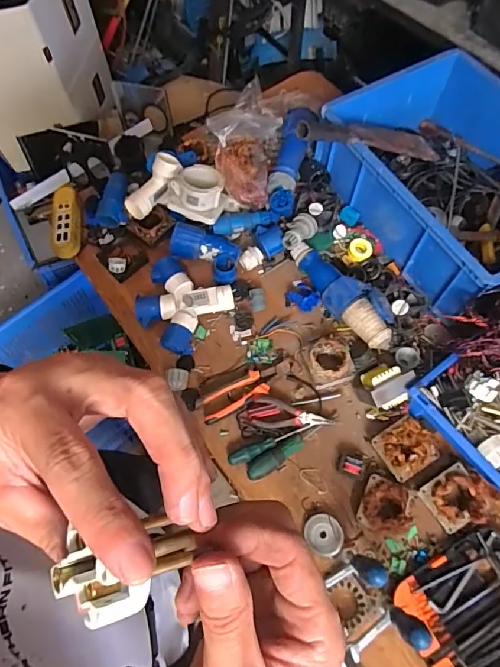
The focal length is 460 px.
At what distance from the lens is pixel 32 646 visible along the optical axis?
11.44 inches

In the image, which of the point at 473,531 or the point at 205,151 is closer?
the point at 473,531

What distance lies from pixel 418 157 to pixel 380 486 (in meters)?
0.66

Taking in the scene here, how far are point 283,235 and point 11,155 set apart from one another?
1085 mm

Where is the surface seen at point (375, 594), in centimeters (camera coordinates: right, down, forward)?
(19.0, 40.2, 72.1)

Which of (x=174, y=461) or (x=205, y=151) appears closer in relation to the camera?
(x=174, y=461)

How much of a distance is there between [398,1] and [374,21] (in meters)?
0.79

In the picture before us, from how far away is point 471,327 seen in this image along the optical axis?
85.9 centimetres

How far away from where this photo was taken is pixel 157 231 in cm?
96.5

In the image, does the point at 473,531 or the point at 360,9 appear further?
the point at 360,9

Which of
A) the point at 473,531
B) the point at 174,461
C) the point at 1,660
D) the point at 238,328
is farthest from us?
the point at 238,328

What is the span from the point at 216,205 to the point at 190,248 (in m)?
0.10

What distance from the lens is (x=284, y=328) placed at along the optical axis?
2.993 feet

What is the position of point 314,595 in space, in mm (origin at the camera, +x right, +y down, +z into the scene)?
(26, 109, 193)

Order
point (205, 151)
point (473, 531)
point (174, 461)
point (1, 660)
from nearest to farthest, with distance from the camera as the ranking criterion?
point (174, 461) < point (1, 660) < point (473, 531) < point (205, 151)

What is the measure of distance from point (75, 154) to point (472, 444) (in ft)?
4.07

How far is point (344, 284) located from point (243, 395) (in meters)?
0.28

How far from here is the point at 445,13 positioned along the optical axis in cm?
103.5

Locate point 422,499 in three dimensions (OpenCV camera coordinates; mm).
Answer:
(274, 266, 753)

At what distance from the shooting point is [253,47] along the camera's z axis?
1744mm

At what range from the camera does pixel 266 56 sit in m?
1.68

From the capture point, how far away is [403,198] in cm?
83.0

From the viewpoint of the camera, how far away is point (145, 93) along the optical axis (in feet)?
4.59
